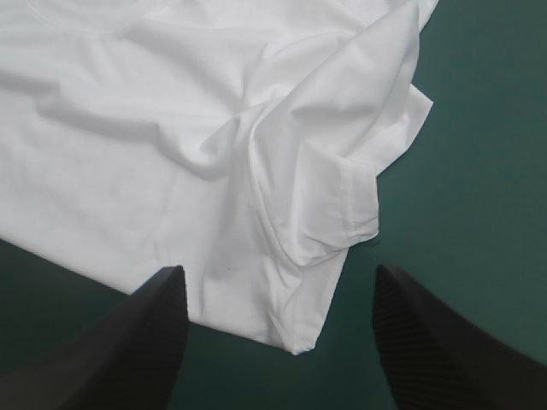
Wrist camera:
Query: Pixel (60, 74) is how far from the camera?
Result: Around 35.6 cm.
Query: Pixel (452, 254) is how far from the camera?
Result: Around 28.8 cm.
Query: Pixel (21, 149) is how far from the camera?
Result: Around 35.2 cm.
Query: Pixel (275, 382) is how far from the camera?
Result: Around 29.5 cm.
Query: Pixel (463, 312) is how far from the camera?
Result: Around 28.2 cm.
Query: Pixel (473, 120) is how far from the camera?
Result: Around 29.9 cm.
